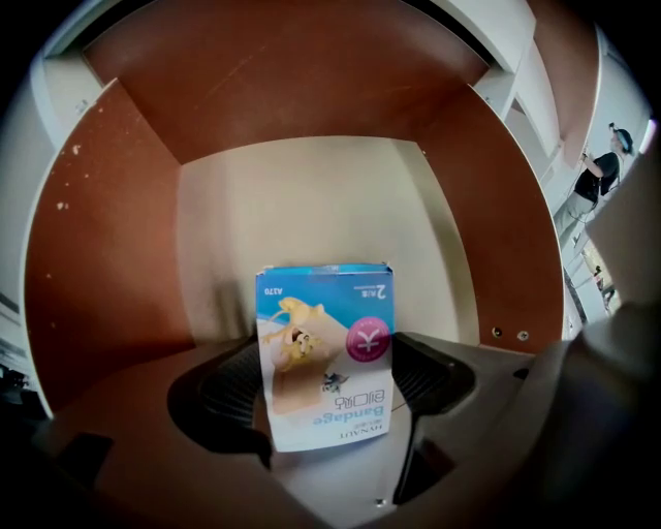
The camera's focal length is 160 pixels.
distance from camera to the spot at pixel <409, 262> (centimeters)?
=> 11.9 cm or so.
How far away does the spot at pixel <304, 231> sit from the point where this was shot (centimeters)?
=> Looks like 11.1 cm.
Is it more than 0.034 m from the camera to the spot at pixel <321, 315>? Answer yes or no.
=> yes
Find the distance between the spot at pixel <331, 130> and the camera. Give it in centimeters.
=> 12.7 cm, roughly.
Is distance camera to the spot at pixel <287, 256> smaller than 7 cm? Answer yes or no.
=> no
